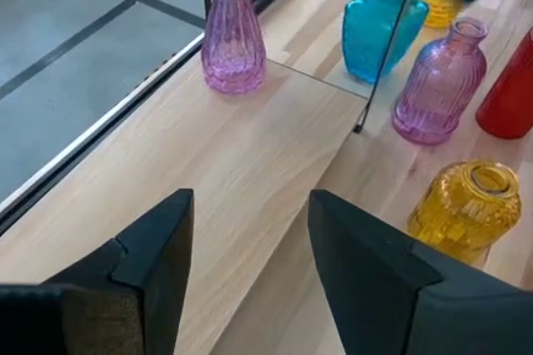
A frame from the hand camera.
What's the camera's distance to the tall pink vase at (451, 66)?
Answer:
35.8 centimeters
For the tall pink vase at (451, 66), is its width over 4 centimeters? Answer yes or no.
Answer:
yes
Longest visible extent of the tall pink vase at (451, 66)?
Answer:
13.1 centimeters
